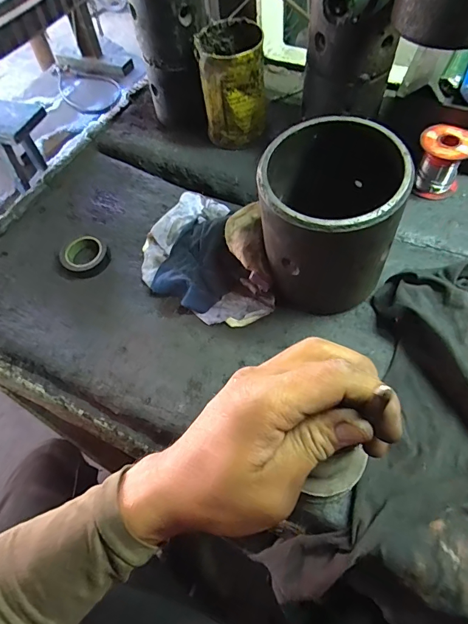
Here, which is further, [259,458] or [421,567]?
[421,567]

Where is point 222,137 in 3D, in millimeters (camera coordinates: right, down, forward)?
(-15, -218, 502)

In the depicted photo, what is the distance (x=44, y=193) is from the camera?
0.496 meters

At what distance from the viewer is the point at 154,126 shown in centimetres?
55.0

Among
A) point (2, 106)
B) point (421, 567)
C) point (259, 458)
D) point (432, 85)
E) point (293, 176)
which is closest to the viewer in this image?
point (259, 458)

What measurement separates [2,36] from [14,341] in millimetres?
2595

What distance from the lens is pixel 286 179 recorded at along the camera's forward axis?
353 millimetres

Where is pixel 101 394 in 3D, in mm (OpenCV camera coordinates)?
(-120, 74, 362)

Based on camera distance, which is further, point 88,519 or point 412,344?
point 412,344

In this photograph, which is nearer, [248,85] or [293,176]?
[293,176]

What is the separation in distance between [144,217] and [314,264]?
242 millimetres

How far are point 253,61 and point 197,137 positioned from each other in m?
0.131

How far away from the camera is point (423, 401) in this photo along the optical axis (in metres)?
0.330

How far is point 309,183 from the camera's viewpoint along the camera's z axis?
365 millimetres

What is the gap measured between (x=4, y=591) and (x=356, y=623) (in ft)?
1.876

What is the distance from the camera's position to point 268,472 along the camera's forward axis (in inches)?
7.73

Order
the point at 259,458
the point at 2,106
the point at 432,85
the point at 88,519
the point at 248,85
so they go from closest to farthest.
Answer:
the point at 259,458 < the point at 88,519 < the point at 432,85 < the point at 248,85 < the point at 2,106

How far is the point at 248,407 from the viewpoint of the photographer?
19.7 cm

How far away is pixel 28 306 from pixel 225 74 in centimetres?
32.0

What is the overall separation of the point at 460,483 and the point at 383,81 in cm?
39.0

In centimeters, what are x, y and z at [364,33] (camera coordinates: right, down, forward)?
(12.0, -25.5, 36.9)

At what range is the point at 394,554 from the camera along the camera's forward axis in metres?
0.275

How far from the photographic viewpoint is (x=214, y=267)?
16.15 inches
